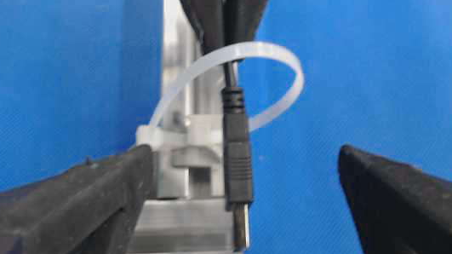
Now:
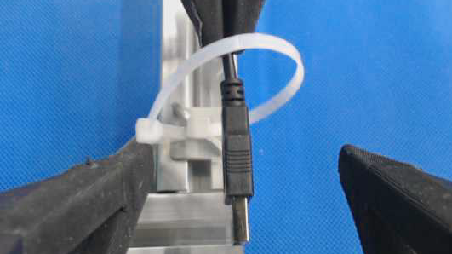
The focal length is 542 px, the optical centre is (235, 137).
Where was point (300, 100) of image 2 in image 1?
[299, 106]
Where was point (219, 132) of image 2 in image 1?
[219, 139]
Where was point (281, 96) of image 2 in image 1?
[281, 104]
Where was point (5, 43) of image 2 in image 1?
[6, 50]
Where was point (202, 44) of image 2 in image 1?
[203, 52]
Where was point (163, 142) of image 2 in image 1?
[164, 149]
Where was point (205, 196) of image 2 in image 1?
[205, 203]
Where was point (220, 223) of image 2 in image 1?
[220, 230]
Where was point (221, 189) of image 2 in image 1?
[222, 196]
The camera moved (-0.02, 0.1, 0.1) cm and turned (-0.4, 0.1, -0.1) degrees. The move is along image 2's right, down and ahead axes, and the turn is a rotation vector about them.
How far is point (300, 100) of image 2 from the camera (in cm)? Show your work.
Same point in image 1: (299, 106)
Lens distortion: small
With the camera's turn undone = (299, 106) rotated by (0.4, -0.1, 0.1) degrees = (298, 102)
Disparity in x = 298 - 300 = -2 px, too small to triangulate
Depth ≈ 23.3 cm
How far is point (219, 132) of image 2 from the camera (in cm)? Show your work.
Same point in image 1: (219, 139)
Lens distortion: small
With the camera's turn undone = (219, 139) rotated by (0.4, -0.1, 0.1) degrees = (218, 135)
Disparity in y = 135 - 132 = 3 px, too small to triangulate
Depth ≈ 18.3 cm
